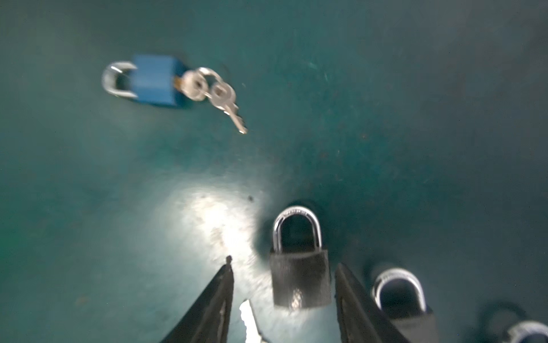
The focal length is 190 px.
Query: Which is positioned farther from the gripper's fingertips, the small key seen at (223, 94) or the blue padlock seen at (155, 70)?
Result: the blue padlock
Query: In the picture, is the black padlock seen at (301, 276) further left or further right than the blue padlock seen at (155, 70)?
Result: right
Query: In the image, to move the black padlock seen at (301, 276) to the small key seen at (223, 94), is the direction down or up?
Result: up
